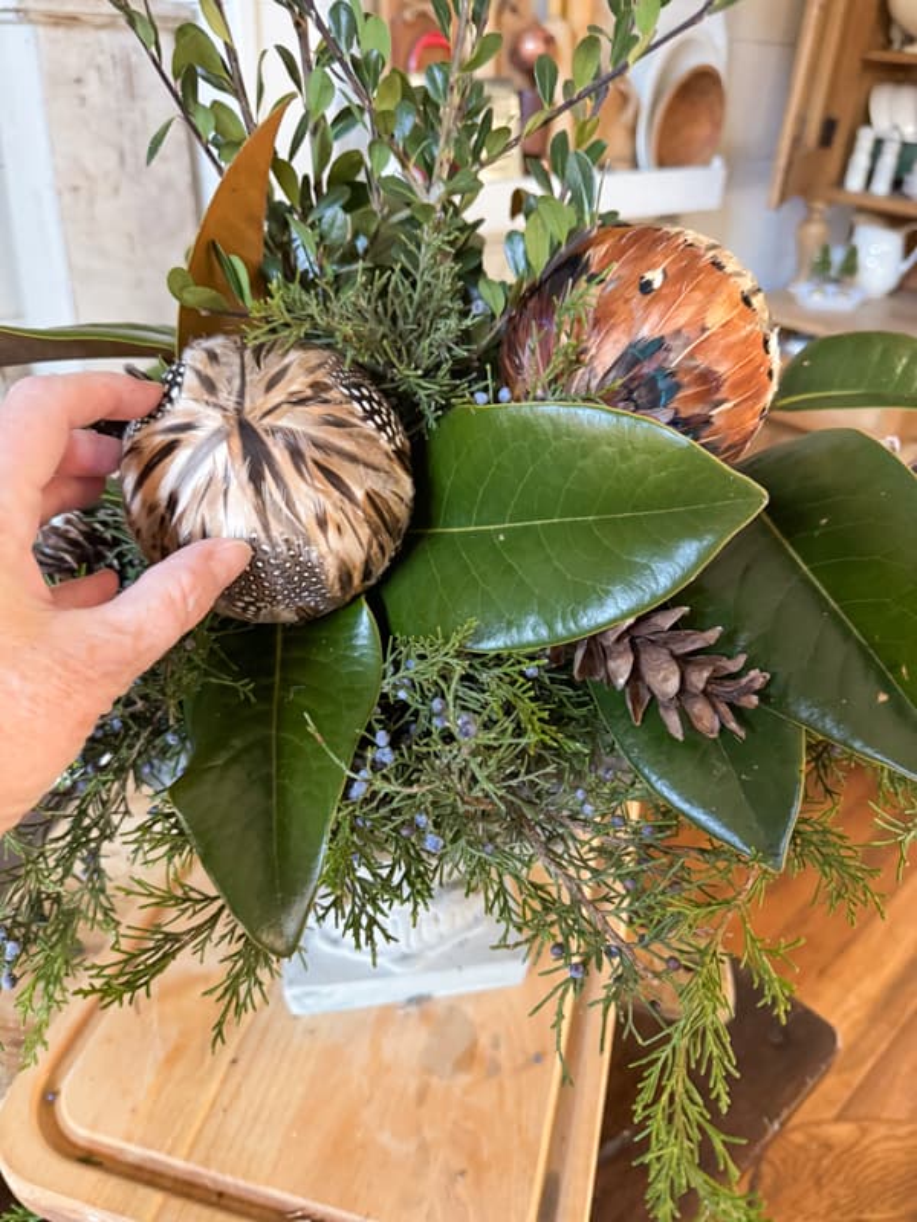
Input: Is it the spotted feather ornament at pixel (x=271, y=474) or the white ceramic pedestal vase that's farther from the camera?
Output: the white ceramic pedestal vase
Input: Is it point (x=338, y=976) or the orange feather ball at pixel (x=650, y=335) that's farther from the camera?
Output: point (x=338, y=976)
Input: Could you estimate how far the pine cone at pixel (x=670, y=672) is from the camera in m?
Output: around 0.504 m
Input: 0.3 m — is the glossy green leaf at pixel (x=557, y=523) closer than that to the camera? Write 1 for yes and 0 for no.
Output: 0
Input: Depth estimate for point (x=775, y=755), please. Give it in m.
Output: around 0.508 m
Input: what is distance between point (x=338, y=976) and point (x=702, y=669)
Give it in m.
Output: around 0.297 m
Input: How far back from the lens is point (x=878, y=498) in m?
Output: around 0.545 m
